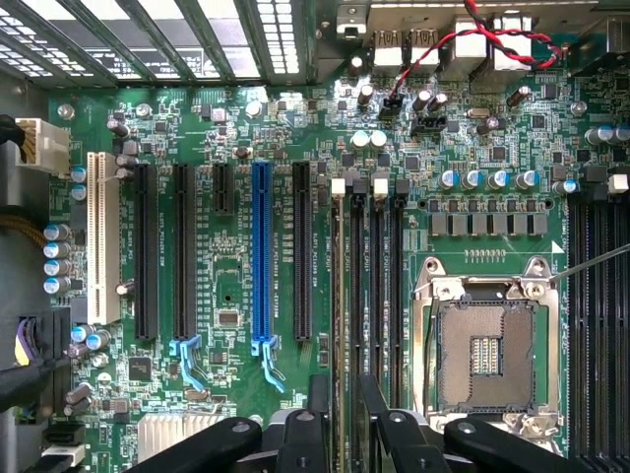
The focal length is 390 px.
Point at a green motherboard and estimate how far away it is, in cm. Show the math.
Location: (364, 246)
Opposite edges: (338, 78), (354, 407)
Size in the image = sqrt((354 - 338)^2 + (407 - 78)^2) = 329 px
Actual size ≈ 17.5 cm
Depth = focal length * actual size / size in the image = 390 * 17.5 / 329 = 20.7 cm
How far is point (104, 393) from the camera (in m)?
0.207
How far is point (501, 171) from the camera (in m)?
0.198
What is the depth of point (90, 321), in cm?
19.2
